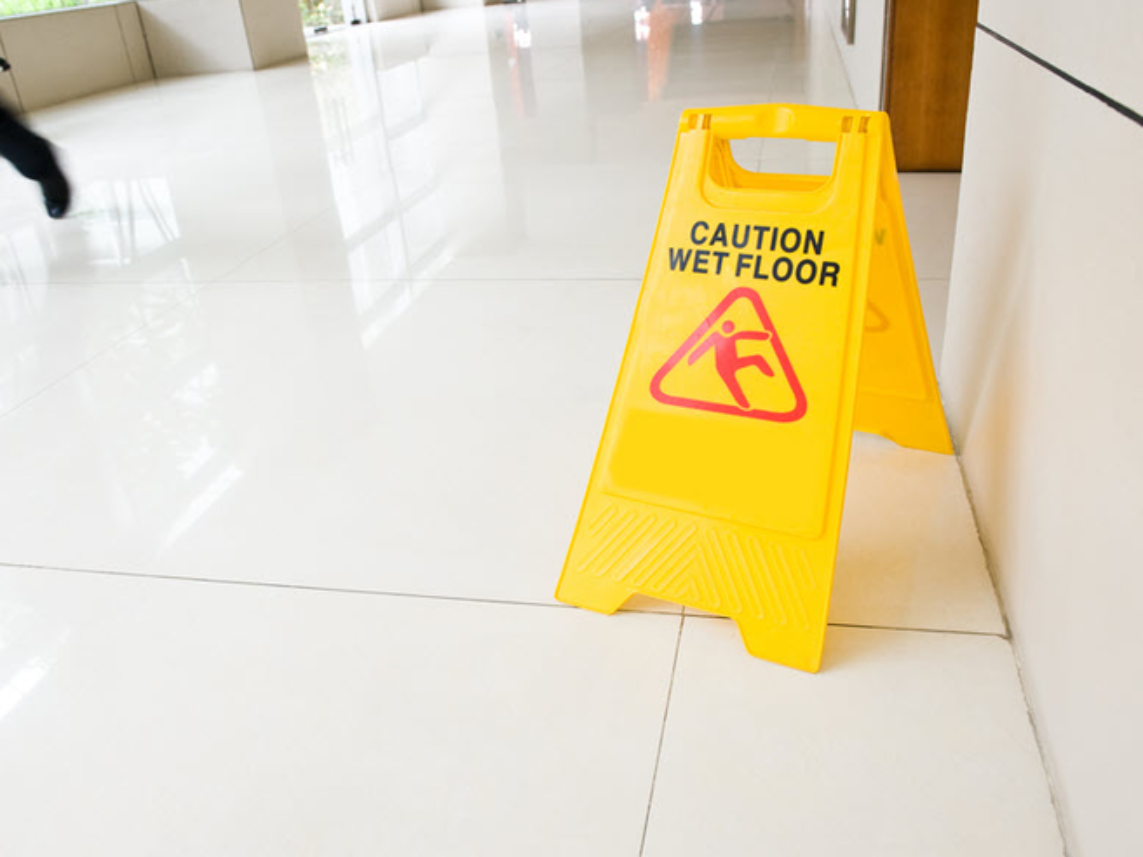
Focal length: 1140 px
the caution wet floor sign at pixel (757, 382) depth (from camera):
4.3ft.
